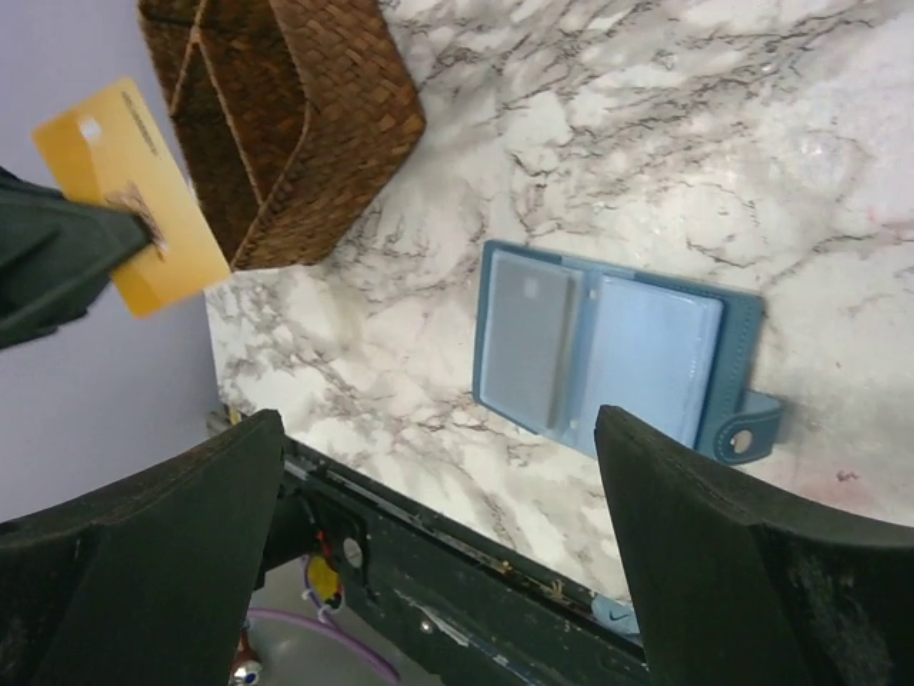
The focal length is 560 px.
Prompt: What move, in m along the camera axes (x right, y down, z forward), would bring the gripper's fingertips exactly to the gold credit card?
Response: [-0.137, -0.097, 0.075]

